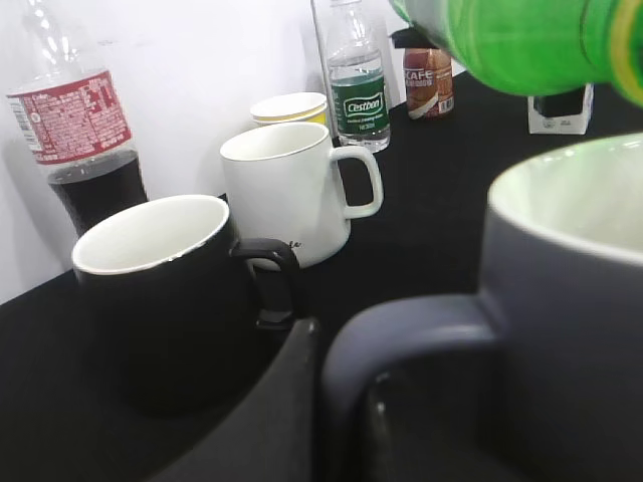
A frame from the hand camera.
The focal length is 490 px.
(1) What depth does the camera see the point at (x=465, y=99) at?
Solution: 24.8 in.
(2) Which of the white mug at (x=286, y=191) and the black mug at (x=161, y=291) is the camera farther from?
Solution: The white mug.
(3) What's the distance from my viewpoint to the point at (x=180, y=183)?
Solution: 18.2 in.
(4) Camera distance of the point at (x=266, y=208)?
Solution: 13.1 in.
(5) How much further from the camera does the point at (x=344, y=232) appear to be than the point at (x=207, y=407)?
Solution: 4.5 in.
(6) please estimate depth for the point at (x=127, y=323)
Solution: 8.9 in.
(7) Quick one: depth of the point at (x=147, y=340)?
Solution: 9.0 in.
